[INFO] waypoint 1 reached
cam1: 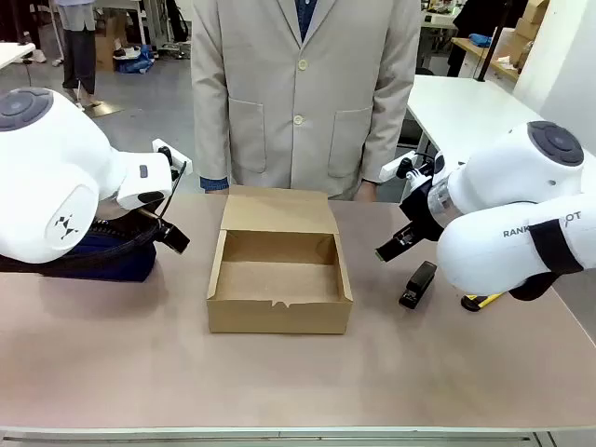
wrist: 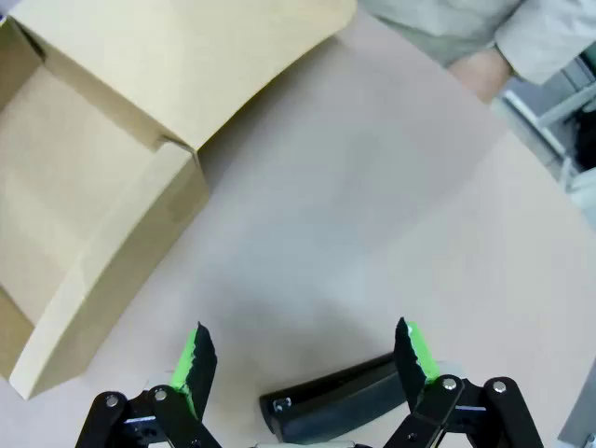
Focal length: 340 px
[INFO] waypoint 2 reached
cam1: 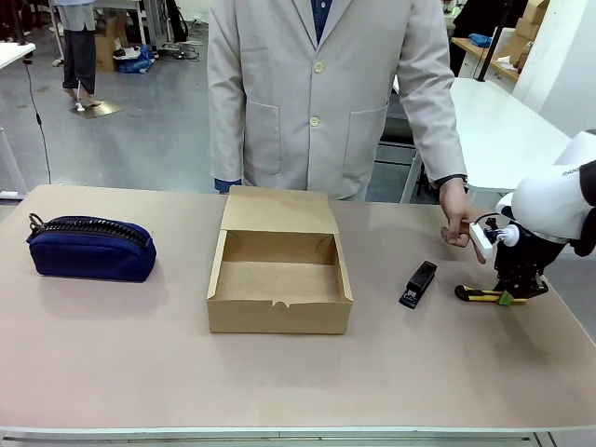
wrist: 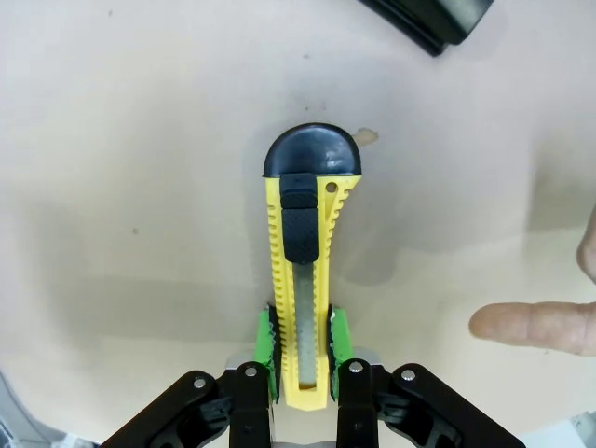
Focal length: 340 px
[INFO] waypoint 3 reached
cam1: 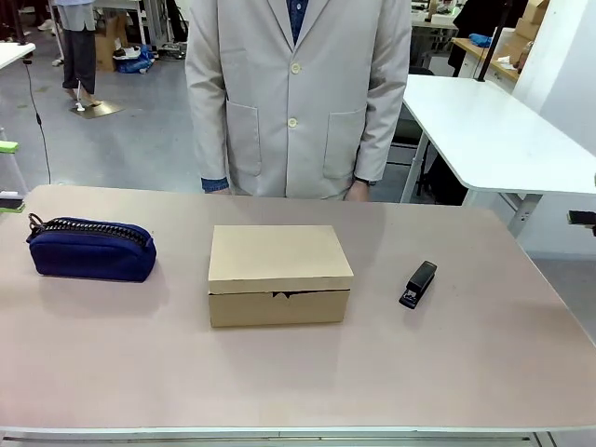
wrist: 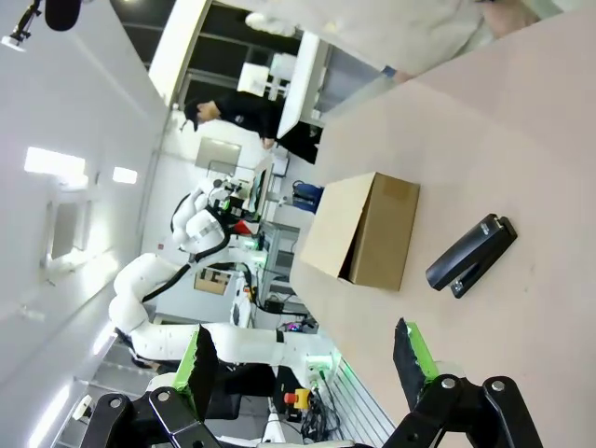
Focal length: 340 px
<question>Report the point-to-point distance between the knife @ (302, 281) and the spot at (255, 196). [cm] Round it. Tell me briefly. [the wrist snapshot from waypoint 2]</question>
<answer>roughly 4 centimetres</answer>
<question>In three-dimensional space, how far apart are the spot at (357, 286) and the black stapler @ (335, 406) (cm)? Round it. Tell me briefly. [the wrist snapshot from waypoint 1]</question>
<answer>About 10 centimetres apart.</answer>
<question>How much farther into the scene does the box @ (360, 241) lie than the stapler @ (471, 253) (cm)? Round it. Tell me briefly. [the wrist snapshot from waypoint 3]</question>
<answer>About 18 centimetres further away.</answer>
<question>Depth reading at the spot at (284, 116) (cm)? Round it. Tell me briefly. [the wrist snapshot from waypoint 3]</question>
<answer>About 211 centimetres.</answer>
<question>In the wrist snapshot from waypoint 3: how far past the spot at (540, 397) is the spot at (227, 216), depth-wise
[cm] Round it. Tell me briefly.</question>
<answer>Depth difference is 82 centimetres.</answer>
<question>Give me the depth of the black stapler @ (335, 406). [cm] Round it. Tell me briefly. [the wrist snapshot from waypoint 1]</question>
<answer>I'd say 20 centimetres.</answer>
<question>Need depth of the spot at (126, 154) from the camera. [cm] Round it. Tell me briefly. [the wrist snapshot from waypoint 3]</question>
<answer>The spot at (126, 154) sits about 411 centimetres away.</answer>
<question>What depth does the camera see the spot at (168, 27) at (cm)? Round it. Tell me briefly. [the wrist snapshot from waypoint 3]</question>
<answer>The camera is 556 centimetres from the spot at (168, 27).</answer>
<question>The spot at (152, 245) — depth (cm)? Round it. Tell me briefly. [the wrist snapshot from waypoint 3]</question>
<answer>Somewhere near 605 centimetres.</answer>
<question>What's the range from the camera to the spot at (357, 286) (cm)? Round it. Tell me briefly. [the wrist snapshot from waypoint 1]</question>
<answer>26 centimetres, roughly.</answer>
